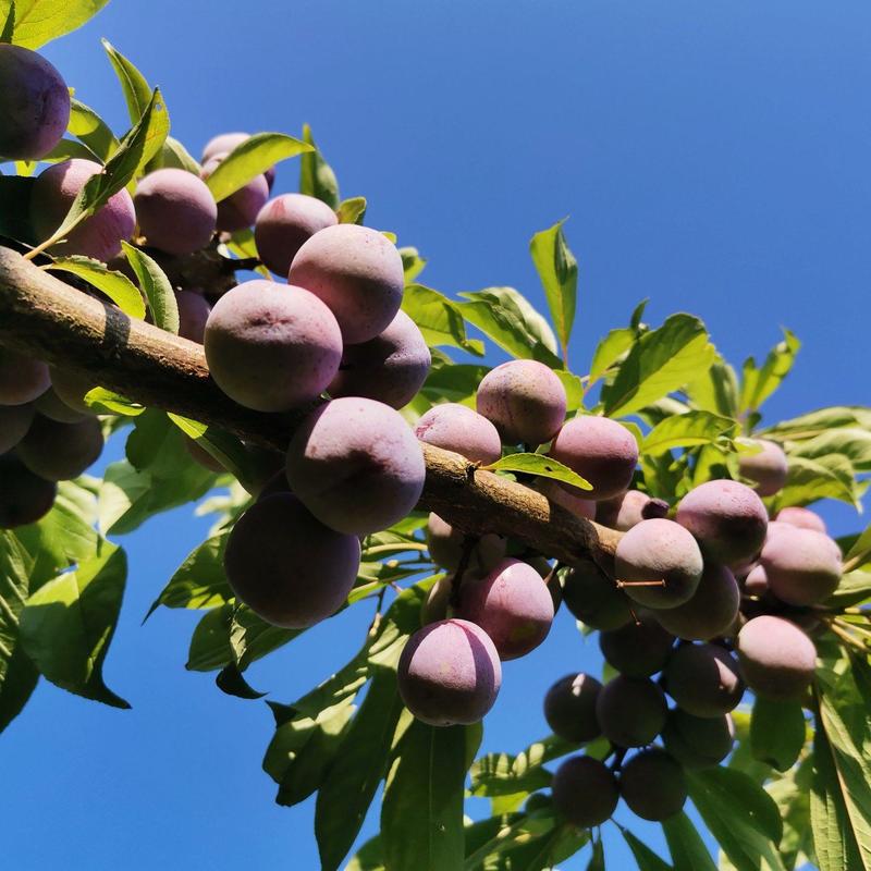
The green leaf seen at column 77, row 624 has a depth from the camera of 19.7 in.
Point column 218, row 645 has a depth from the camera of 20.0 in.
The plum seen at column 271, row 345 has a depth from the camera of 13.6 in.
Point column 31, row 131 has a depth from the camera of 16.5 in.
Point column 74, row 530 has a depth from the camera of 23.4 in.
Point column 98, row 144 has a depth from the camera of 19.9 in.
